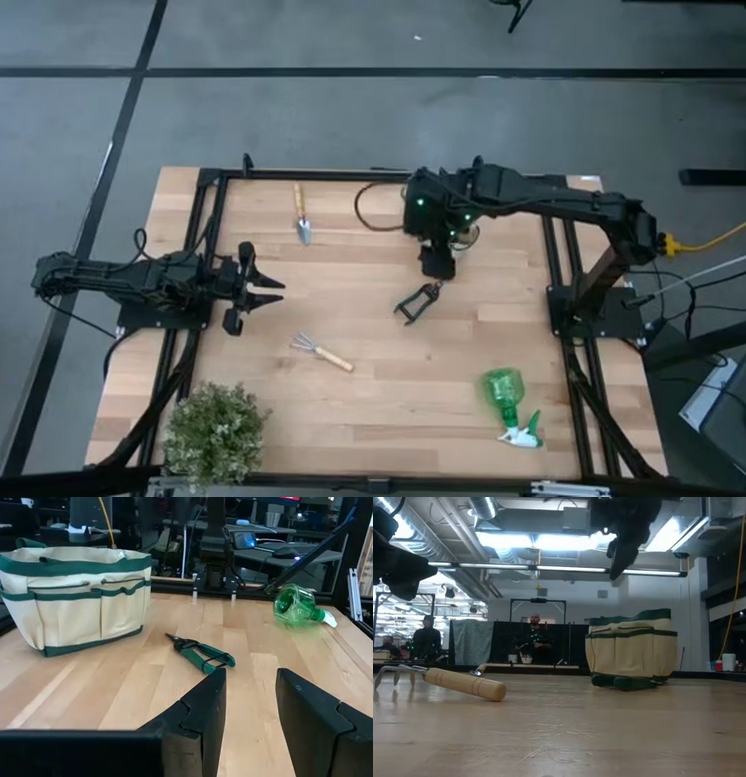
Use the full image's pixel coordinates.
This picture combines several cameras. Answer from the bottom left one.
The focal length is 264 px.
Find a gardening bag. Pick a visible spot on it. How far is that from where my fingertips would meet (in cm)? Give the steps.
Where the fingertips would meet: at (250, 679), depth ~ 11.0 cm
Gardening bag: at (73, 594), depth ~ 38.4 cm
Ahead = object depth - fingertip depth = 38.4 - 11.0 = 27.4 cm
Right of the fingertips ~ -23.4 cm
Down from the fingertips ~ -7.6 cm
Straight-line distance = sqrt(ahead**2 + right**2 + down**2) = sqrt(27.4**2 + (-23.4)**2 + (-7.6)**2) = 36.8 cm
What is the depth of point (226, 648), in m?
0.485
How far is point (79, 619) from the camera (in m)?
0.409
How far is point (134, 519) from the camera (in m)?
2.623
